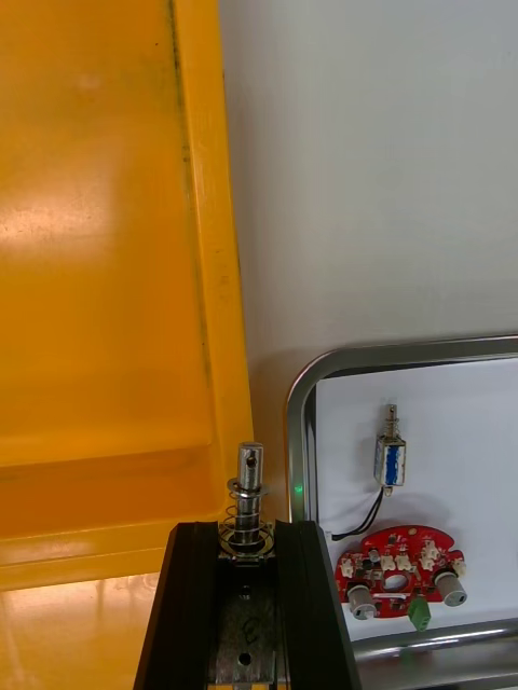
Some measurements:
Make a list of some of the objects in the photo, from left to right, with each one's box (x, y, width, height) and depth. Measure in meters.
yellow plastic bin: [0, 0, 251, 591], 0.261 m
silver metal tray: [287, 335, 231, 354], 0.306 m
white paper sheet: [316, 359, 202, 280], 0.282 m
red circuit board: [336, 525, 129, 93], 0.285 m

